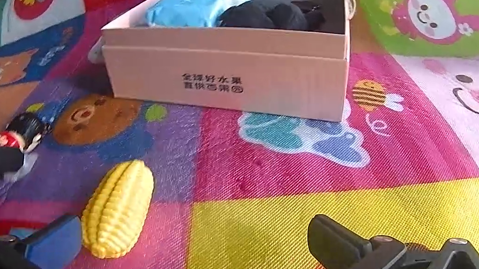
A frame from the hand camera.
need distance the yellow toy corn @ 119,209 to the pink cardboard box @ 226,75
0.136 m
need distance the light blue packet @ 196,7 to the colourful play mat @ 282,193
0.179 m
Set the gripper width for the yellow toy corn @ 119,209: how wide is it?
0.032 m
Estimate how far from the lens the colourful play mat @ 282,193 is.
0.199 m
